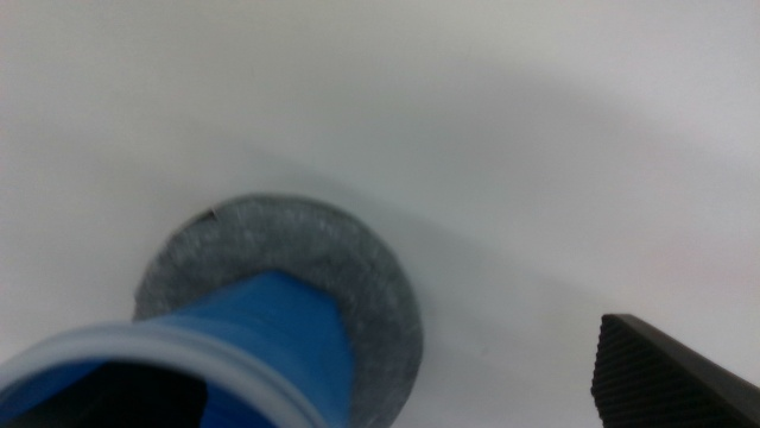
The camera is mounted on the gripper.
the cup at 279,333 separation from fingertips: 3.4 centimeters
